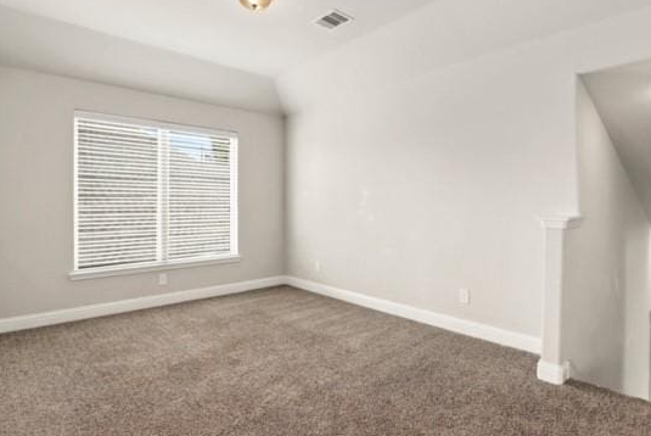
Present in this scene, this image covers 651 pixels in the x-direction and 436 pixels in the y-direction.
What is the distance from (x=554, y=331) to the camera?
2709 mm

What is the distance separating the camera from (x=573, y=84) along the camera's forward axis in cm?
292

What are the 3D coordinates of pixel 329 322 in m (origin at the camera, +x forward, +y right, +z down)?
(4.01, 0.04, 1.05)

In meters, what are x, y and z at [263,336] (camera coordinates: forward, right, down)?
(3.58, -0.56, 1.07)

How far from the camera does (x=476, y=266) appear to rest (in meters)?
3.57

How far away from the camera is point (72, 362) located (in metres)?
3.00

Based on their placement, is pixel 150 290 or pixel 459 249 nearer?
pixel 459 249

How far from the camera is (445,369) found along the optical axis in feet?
9.50

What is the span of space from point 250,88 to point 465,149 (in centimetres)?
279

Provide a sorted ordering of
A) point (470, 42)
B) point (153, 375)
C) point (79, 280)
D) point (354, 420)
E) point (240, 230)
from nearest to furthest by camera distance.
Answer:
point (354, 420) < point (153, 375) < point (470, 42) < point (79, 280) < point (240, 230)

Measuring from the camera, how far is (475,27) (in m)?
3.14

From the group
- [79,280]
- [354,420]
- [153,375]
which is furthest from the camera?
[79,280]

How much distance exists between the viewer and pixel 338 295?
4.92 m

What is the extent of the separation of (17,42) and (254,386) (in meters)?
3.53

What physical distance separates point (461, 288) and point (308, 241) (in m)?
2.29

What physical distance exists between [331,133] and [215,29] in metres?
1.87

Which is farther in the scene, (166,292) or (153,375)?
(166,292)

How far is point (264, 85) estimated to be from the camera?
198 inches

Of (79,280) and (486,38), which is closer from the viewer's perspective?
(486,38)

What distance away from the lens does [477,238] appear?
11.7ft

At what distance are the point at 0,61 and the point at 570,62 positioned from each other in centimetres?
482

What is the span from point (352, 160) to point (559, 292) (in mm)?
2671

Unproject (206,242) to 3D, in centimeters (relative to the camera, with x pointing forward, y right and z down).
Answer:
(505, -153, 31)
